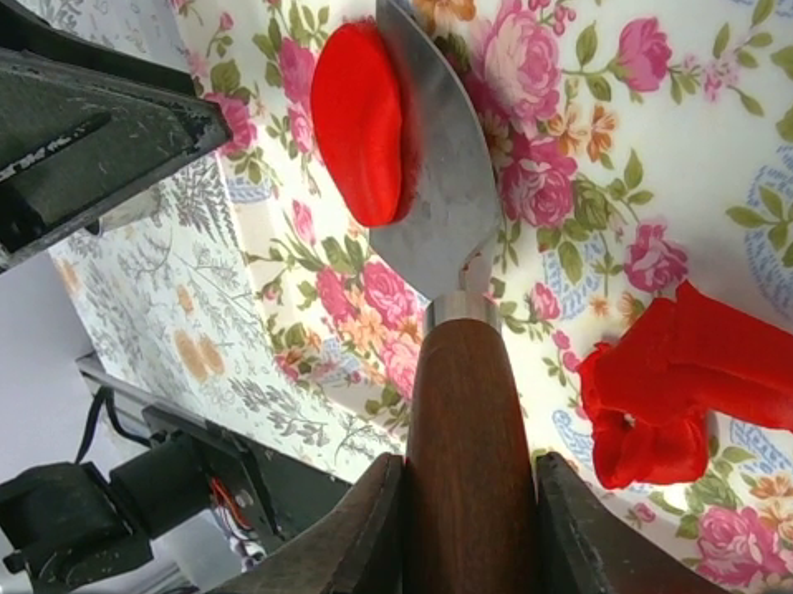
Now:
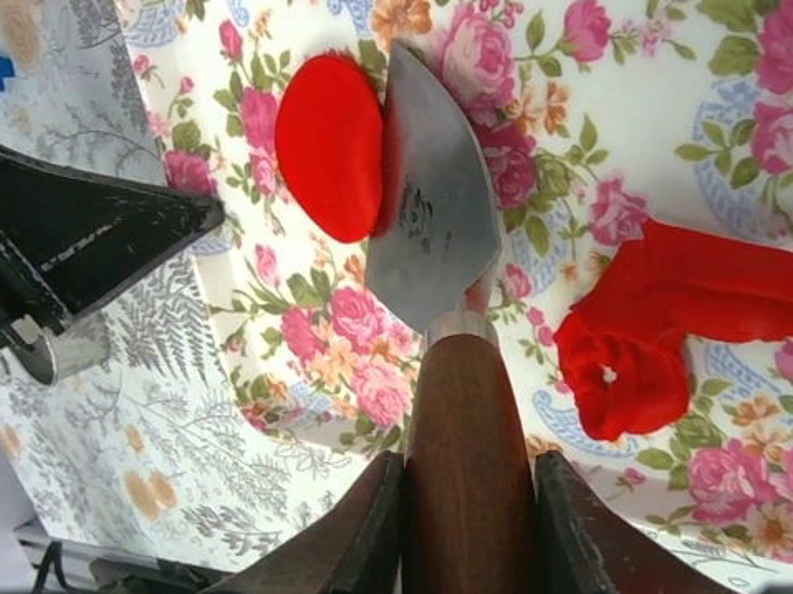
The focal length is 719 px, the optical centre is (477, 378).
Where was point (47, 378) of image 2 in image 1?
[93, 227]
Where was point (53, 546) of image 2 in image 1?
[107, 389]
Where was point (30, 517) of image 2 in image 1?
[90, 351]
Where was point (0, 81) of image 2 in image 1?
out of view
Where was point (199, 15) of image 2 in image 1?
out of view
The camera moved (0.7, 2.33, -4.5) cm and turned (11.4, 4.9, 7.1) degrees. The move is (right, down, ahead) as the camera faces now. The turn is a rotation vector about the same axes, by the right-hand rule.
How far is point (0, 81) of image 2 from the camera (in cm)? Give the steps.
In image 1: out of view, so can't triangulate
Estimated depth ≈ 39.6 cm
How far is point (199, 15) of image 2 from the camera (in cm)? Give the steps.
In image 1: out of view, so can't triangulate
Estimated depth ≈ 27.9 cm
